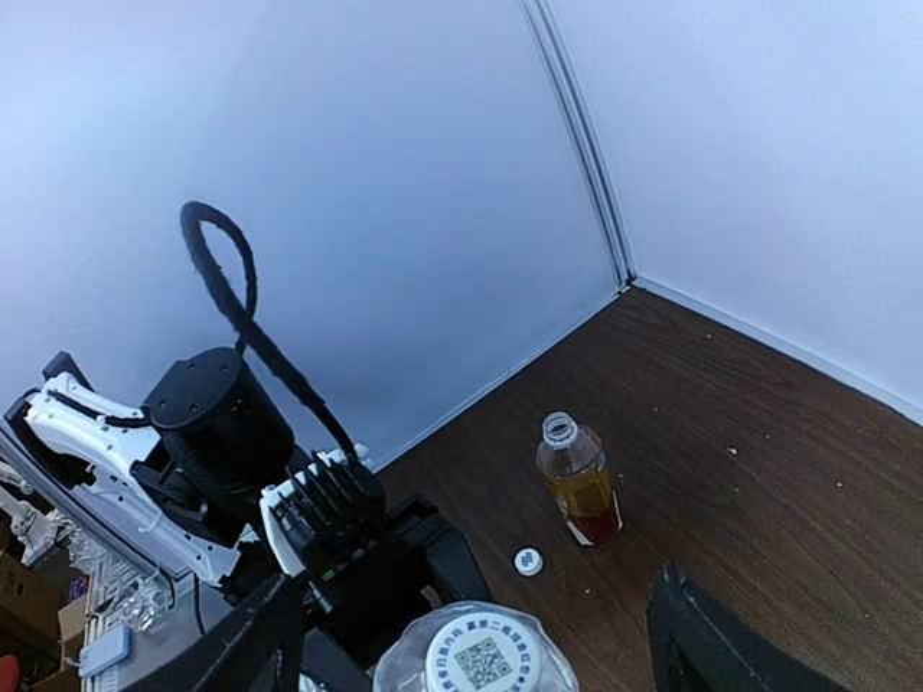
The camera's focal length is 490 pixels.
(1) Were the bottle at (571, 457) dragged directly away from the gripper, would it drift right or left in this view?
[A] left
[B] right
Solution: [B]
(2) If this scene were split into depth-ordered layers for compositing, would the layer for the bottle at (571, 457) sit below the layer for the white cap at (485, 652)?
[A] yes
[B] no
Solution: [A]
